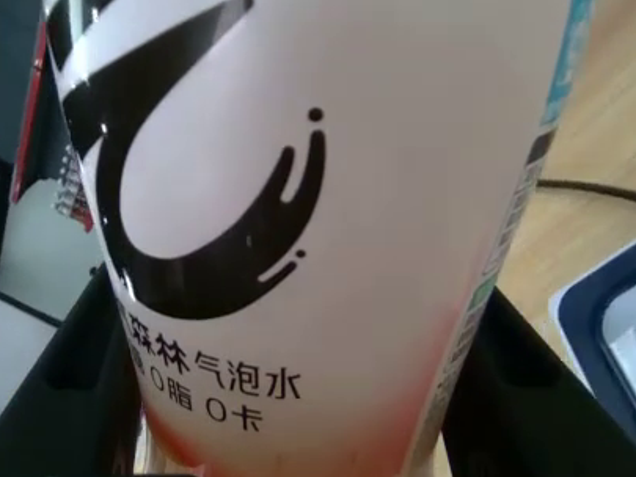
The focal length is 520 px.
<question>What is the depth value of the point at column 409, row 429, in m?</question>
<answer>0.08 m.</answer>
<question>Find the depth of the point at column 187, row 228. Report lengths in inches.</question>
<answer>2 in.</answer>
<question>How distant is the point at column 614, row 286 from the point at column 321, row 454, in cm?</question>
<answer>16 cm.</answer>
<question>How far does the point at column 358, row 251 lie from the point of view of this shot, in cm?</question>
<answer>6 cm.</answer>
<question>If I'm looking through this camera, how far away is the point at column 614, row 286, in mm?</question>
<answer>202 mm.</answer>
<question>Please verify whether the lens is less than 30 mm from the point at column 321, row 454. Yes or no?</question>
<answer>No.</answer>
